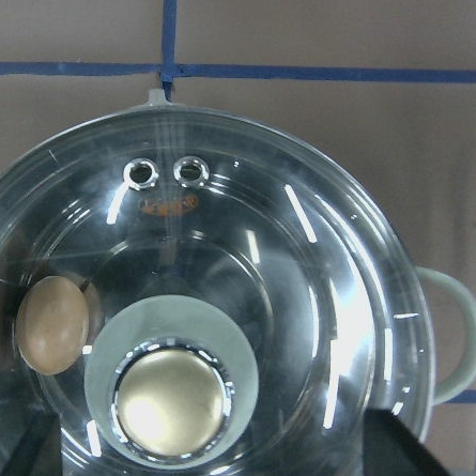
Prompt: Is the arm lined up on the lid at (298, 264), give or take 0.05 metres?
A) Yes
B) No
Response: B) No

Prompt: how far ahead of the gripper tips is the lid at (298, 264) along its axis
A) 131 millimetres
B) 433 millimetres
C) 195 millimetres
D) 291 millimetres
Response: A) 131 millimetres

